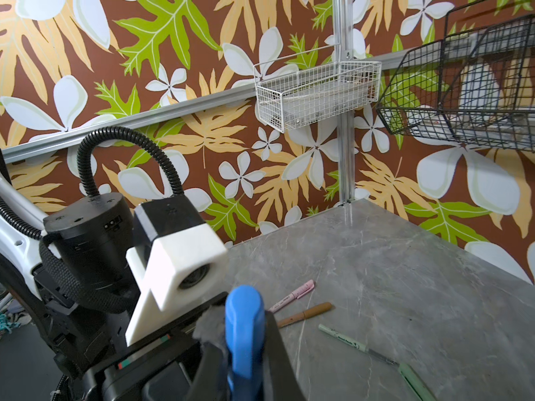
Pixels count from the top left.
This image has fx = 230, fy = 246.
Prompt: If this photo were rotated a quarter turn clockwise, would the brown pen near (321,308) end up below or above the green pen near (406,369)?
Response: above

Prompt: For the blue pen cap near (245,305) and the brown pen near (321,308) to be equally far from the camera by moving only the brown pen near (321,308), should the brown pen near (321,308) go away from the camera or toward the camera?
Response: toward the camera

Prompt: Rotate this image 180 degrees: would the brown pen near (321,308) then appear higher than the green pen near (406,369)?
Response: no

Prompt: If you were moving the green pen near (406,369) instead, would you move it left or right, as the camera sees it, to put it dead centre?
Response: left

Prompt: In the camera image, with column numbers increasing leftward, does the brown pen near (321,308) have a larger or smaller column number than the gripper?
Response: smaller

